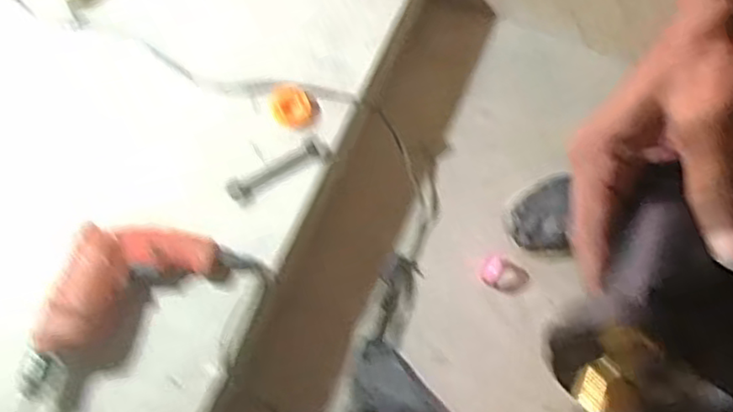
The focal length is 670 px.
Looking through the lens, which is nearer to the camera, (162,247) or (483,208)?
(162,247)

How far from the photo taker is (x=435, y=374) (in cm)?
91.3

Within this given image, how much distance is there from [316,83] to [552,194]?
1.239 ft

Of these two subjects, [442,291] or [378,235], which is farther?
[378,235]

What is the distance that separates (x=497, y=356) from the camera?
36.22 inches

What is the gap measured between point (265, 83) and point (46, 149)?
16.25 inches

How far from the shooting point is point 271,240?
0.868 m

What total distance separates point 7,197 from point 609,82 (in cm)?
100.9

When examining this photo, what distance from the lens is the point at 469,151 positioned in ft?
3.410

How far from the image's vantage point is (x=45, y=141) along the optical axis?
1093mm

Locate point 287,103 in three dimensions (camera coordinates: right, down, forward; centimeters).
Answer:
(-10.9, -14.0, 92.2)

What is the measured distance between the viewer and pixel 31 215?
114.2 cm

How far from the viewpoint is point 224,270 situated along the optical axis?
2.798ft

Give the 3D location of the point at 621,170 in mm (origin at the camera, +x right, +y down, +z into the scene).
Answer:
(122, -17, 322)

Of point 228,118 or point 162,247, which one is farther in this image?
point 228,118

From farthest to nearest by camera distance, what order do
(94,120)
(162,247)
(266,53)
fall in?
1. (94,120)
2. (266,53)
3. (162,247)

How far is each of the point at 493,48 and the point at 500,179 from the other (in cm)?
22.5

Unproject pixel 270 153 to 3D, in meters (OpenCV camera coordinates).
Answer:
(-0.130, -0.071, 0.907)

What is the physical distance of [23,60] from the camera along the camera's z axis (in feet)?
3.385

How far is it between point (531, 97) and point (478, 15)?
158 mm

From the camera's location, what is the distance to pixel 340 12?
3.092 feet

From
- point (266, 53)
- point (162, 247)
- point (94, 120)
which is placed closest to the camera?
point (162, 247)

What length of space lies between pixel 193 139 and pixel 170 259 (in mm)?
248
